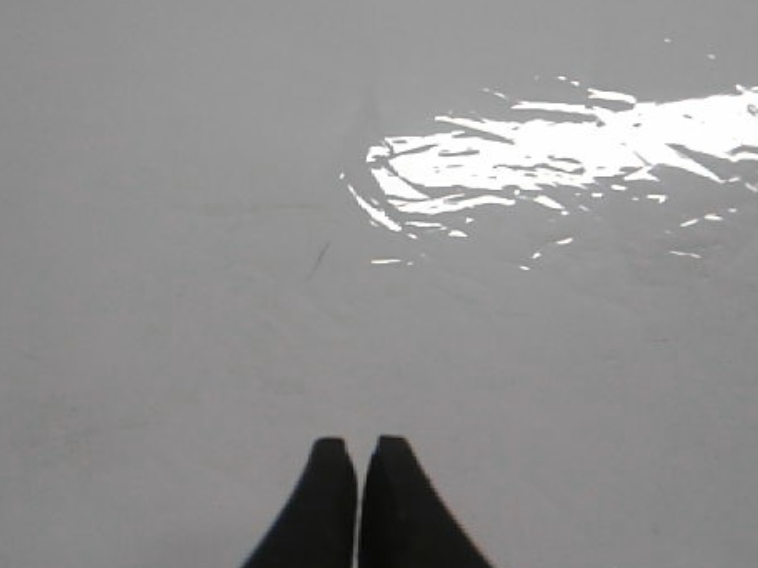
How far should the end effector advance along its axis to be level with the spot located at (77, 147)? ~21.1 centimetres.
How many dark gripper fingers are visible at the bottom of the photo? There are two dark gripper fingers.
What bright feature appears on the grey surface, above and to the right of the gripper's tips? A white glare of reflected light
If I wanted my jaws lined up with the spot located at (77, 147), how far would I slide sideways? 10.3 centimetres to the left.
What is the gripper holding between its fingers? Nothing
